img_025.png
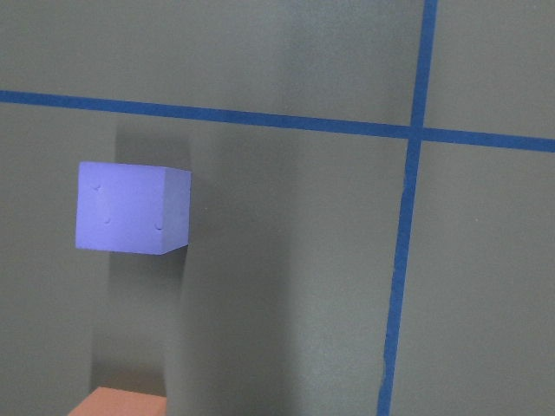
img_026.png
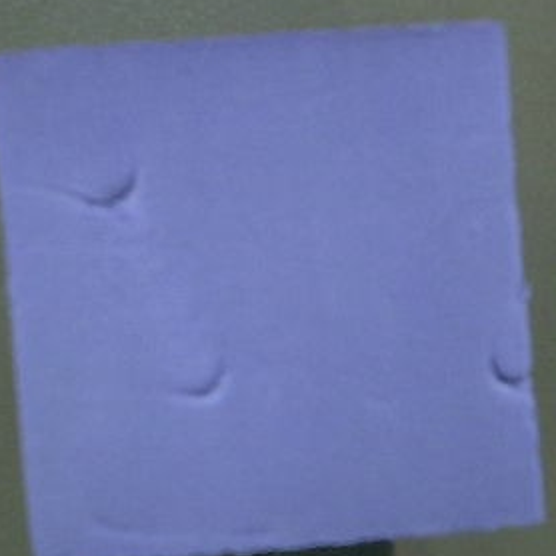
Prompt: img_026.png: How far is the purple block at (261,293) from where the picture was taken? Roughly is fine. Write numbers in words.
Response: eleven centimetres

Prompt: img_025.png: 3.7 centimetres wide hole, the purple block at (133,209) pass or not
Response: nope

